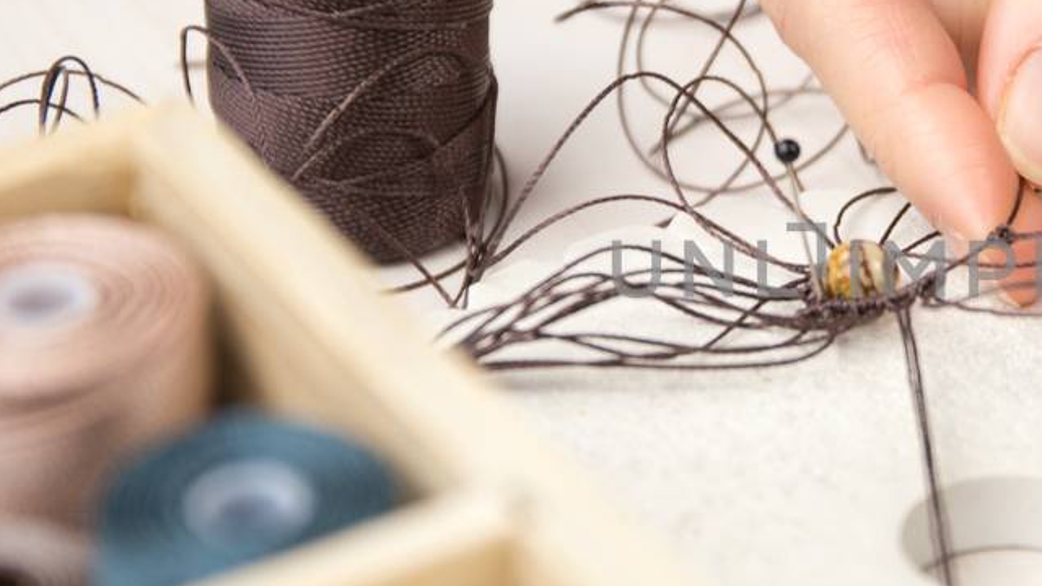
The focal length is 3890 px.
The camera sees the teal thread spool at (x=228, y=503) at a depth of 378 mm.
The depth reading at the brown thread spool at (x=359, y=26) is 466 mm.
